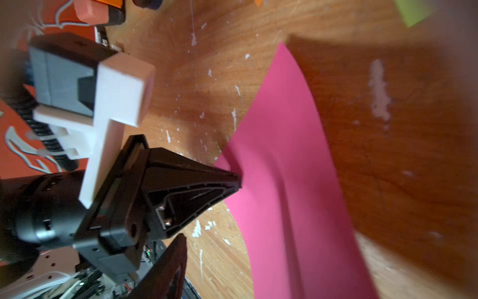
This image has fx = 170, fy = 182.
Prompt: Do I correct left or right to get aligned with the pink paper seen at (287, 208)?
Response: Right

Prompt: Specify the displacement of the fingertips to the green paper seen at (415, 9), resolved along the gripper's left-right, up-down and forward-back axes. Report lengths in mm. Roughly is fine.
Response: 77 millimeters right, 104 millimeters up and 26 millimeters forward

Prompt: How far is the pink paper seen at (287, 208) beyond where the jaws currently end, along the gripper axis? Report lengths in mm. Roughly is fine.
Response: ~29 millimeters

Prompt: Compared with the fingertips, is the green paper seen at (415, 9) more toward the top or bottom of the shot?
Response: Top

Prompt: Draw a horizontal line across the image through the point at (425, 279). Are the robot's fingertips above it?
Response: Yes

